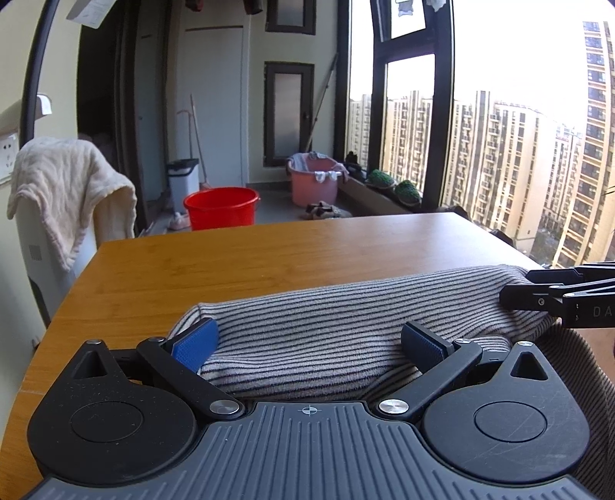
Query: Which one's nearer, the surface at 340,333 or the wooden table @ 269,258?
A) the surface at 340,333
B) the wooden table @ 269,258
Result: A
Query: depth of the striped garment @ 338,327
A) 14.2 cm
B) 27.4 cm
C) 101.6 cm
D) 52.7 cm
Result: A
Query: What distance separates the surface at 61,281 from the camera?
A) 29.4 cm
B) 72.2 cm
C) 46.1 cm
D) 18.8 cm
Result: A
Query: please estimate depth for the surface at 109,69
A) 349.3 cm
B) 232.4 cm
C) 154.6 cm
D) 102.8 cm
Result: D
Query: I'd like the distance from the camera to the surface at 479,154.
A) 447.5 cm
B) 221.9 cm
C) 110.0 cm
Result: C
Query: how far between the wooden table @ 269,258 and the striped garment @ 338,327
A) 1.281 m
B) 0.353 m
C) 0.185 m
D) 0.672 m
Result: C
